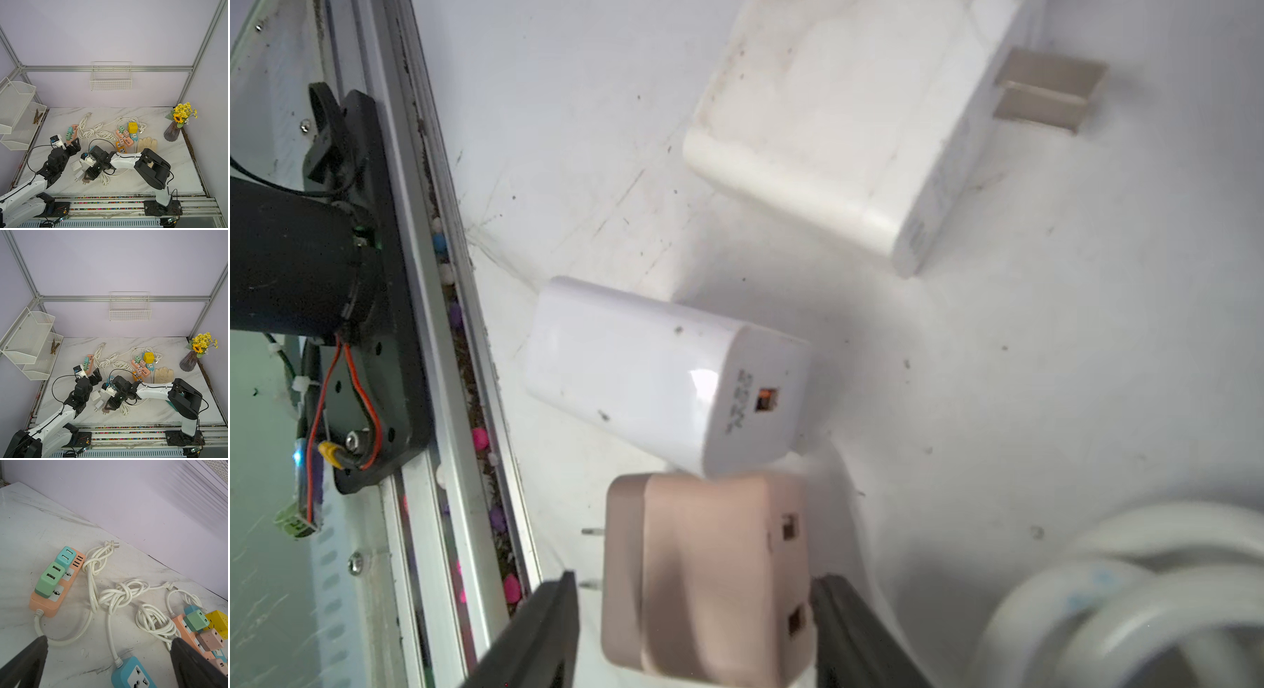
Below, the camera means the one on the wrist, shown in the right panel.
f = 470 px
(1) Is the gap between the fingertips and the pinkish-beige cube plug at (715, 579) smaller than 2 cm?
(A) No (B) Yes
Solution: B
